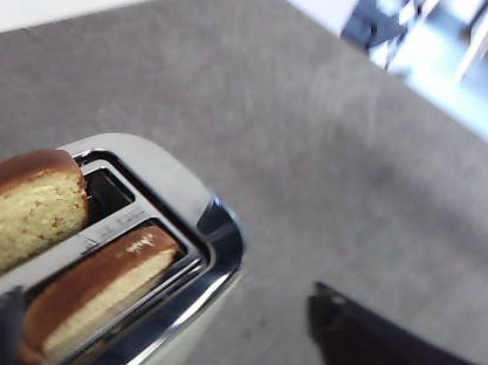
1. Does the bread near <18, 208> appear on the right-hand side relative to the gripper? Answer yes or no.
no
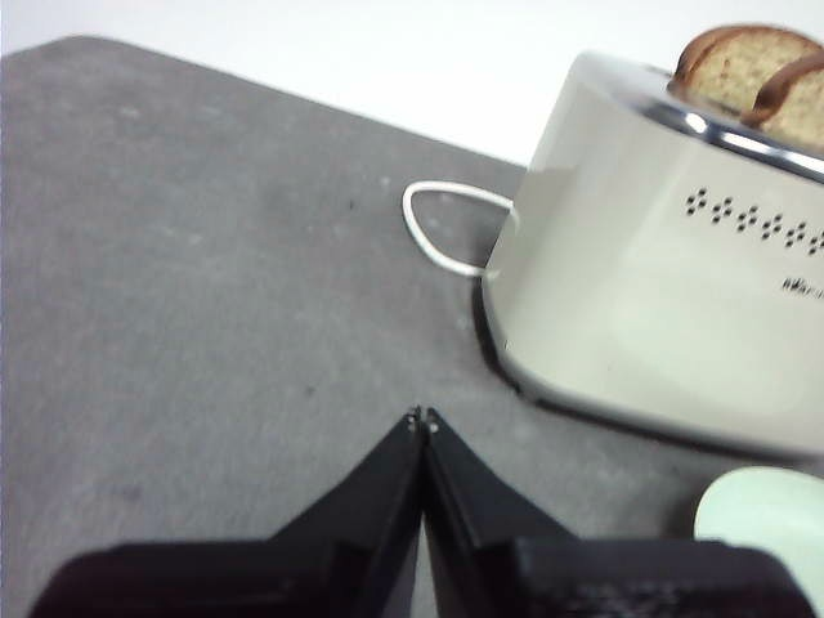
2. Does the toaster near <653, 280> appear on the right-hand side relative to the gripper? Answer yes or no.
yes
